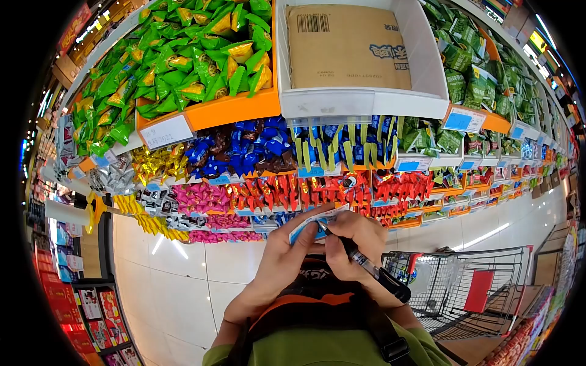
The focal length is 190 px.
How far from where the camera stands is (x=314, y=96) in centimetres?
18.4

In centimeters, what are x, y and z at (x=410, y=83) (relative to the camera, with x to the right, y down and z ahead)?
(17.3, -16.7, 24.9)

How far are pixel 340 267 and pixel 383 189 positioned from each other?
0.38 meters

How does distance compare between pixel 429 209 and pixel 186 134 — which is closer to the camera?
pixel 186 134

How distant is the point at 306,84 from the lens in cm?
25.8

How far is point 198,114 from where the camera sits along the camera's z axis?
0.609 ft

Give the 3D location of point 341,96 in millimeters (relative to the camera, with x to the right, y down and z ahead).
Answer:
(36, -92, 184)

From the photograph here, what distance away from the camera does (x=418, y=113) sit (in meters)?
0.20

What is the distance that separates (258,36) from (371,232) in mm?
237

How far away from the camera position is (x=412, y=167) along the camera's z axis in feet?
1.24

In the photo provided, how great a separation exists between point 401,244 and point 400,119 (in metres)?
1.35

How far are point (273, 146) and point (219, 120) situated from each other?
0.420 feet

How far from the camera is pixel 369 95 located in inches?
7.09

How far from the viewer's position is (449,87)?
0.587ft

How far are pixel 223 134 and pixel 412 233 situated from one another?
5.140 ft

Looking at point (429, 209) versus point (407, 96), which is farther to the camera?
point (429, 209)

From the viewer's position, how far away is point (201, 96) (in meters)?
0.17

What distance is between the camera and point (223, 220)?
68.7 cm

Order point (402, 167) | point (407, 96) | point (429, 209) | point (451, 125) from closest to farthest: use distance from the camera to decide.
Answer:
point (407, 96), point (451, 125), point (402, 167), point (429, 209)

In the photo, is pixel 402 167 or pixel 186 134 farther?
pixel 402 167

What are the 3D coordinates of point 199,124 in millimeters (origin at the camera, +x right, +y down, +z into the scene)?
(-134, -71, 198)

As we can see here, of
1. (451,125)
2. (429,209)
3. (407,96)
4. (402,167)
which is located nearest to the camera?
(407,96)

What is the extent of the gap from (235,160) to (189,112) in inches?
6.21
